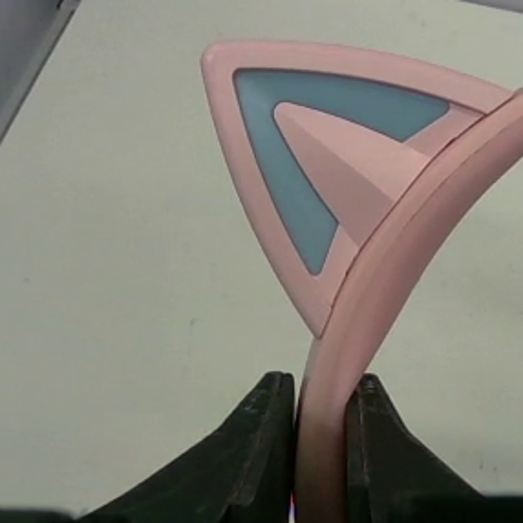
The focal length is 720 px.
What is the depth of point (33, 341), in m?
0.434
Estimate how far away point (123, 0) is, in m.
0.546
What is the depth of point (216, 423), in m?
0.413
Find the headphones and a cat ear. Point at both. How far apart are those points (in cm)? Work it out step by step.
Headphones: pixel (361, 152), depth ~ 12.5 cm
Cat ear: pixel (328, 130), depth ~ 12.5 cm
Gap in the image plane ~ 0.7 cm
Depth gap = 12.5 - 12.5 = 0.0 cm
Total distance = sqrt(gap in the image plane**2 + depth gap**2) = sqrt(0.7**2 + 0.0**2) = 0.7 cm
